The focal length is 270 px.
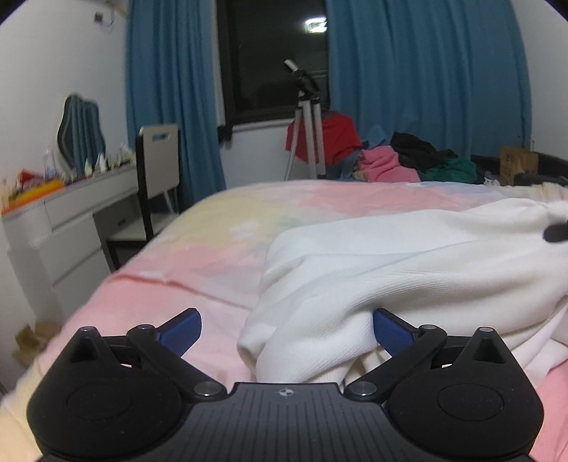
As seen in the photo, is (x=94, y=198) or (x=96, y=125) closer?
(x=94, y=198)

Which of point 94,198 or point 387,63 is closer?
point 94,198

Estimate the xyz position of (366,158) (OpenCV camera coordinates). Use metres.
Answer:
(0.453, -0.503, 1.384)

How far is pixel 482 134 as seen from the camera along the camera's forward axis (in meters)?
1.385

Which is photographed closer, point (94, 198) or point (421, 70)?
point (94, 198)

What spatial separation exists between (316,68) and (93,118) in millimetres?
1527

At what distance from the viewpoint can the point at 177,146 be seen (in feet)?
4.344

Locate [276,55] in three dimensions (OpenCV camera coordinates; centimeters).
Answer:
(-6.6, -136.9, 152.1)

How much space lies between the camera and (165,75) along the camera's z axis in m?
1.469

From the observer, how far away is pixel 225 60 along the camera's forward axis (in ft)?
5.108

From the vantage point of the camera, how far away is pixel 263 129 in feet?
5.533

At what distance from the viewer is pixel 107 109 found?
136.0 cm

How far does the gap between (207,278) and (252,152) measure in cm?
158.8

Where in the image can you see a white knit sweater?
[408,270]

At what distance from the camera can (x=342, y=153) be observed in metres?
1.336

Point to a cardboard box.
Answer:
(518, 165)

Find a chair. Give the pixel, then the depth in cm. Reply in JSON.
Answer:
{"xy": [160, 167], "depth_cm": 121.4}

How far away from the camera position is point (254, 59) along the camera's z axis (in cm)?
155.9

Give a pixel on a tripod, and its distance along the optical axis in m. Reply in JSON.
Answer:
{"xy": [309, 117], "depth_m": 1.099}

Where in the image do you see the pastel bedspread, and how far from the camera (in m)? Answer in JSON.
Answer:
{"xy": [213, 227], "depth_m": 0.501}

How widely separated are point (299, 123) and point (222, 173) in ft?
2.586

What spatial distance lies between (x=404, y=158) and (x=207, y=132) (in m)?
1.260
